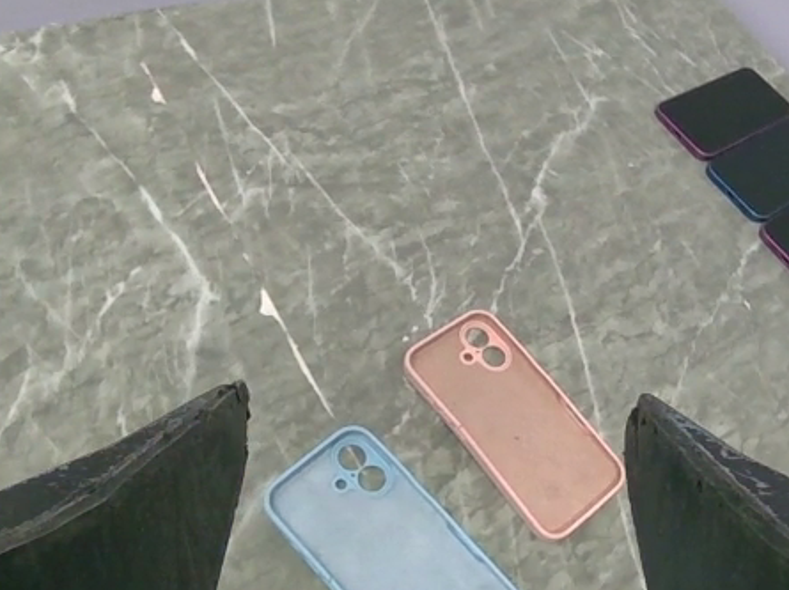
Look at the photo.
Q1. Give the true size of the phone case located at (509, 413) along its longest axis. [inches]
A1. 6.1in

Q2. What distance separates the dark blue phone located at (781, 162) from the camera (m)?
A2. 0.701m

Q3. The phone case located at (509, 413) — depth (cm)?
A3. 49.8cm

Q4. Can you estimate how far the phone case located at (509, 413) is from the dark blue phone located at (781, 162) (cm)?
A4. 38.8cm

